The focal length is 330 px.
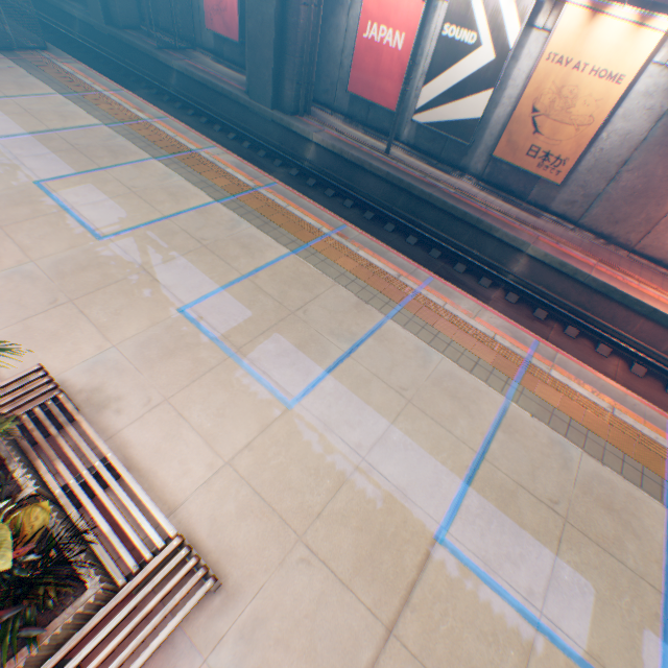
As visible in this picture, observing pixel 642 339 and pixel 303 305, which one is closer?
pixel 303 305

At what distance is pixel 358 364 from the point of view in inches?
261

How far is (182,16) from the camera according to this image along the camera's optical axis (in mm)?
19250

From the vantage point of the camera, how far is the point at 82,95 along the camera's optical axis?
1273 centimetres

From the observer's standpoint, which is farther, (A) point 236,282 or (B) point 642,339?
(B) point 642,339

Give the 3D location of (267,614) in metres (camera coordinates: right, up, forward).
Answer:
(-0.79, -3.32, 3.96)

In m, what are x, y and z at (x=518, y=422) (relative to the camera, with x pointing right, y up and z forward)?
(3.55, -1.70, 6.43)

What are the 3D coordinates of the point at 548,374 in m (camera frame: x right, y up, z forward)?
(4.80, -0.90, 7.48)

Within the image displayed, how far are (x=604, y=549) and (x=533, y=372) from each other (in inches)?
132

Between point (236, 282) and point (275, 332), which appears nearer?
point (275, 332)

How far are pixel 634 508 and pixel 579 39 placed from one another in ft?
40.8

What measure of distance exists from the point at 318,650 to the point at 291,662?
0.32 metres

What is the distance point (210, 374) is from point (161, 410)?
3.15ft

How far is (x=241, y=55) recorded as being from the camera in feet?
59.4

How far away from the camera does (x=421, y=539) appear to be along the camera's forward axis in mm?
4785

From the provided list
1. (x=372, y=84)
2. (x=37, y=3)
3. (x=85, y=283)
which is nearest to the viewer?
(x=85, y=283)

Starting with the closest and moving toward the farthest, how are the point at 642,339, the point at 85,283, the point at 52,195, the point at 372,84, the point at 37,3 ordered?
the point at 85,283
the point at 52,195
the point at 642,339
the point at 372,84
the point at 37,3

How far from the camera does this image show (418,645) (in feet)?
13.2

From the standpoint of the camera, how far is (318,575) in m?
4.29

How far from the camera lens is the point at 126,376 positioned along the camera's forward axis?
18.4 feet

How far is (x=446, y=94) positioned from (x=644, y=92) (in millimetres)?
5937

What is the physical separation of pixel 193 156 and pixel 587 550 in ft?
45.9

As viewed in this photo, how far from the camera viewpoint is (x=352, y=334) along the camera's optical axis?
7.14 metres
